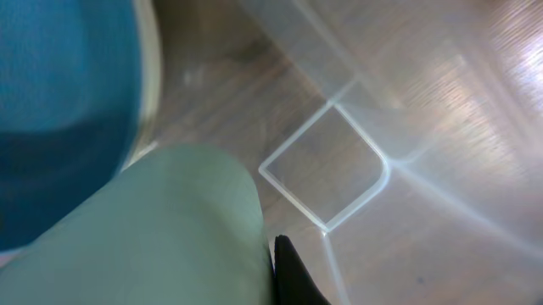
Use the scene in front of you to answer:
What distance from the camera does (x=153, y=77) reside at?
17.8 cm

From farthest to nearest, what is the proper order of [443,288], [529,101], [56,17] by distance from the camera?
[443,288]
[529,101]
[56,17]

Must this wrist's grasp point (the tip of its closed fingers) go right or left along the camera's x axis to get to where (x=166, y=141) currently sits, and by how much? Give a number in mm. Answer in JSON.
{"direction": "left", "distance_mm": 74}

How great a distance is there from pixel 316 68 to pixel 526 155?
17.6cm

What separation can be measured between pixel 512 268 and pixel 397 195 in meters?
0.139

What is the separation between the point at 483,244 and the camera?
23.4 cm

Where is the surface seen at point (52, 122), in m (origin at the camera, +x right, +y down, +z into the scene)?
(-0.141, -0.020, 0.174)

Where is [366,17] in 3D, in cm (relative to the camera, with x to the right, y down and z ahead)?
(6.0, -8.7, 17.4)

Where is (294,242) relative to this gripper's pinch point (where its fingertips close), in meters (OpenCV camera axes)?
(0.019, 0.040, 0.133)

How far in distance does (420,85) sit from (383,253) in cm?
14.0

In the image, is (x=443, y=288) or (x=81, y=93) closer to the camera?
(x=81, y=93)

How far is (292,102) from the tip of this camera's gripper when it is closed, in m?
0.118

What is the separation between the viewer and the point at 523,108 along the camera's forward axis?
19.6 cm

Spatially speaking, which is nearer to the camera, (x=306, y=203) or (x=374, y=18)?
(x=374, y=18)

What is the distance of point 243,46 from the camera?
178 millimetres

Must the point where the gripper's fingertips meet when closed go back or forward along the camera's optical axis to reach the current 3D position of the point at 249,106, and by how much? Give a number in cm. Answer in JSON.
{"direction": "forward", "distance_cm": 9.5}

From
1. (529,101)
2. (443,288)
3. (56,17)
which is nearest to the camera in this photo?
(56,17)

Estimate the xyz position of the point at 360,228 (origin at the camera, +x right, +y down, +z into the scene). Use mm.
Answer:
(72, 61, 225)

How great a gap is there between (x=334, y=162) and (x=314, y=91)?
0.055 m

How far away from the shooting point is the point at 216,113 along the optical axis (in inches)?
7.53

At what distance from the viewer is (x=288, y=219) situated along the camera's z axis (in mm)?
220

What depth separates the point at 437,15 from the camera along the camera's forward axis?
17.5 centimetres

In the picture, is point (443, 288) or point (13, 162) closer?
point (13, 162)

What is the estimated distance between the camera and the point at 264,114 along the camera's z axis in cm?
19.3

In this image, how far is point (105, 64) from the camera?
16.3cm

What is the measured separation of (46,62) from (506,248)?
1.229 feet

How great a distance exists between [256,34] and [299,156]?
0.088m
